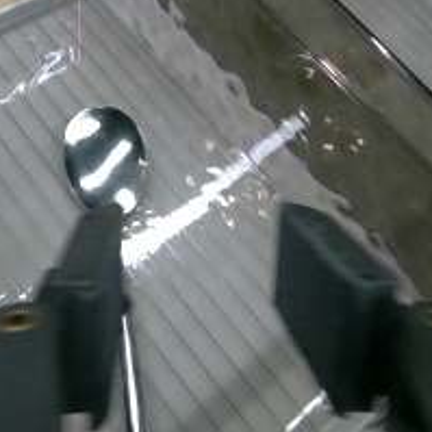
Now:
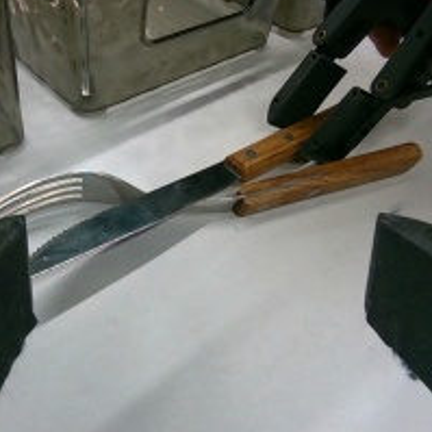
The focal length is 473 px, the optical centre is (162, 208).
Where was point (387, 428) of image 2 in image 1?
out of view
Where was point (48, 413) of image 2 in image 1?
out of view
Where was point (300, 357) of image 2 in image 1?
out of view
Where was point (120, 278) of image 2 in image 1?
out of view
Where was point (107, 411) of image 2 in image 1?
out of view
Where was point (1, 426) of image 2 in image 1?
out of view
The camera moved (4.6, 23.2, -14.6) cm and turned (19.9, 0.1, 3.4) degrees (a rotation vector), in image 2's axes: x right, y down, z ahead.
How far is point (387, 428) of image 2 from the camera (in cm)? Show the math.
Same point in image 1: out of view, so can't triangulate
Estimated depth ≈ 14.8 cm
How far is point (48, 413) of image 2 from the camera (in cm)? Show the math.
Same point in image 1: out of view, so can't triangulate
Estimated depth ≈ 14.1 cm
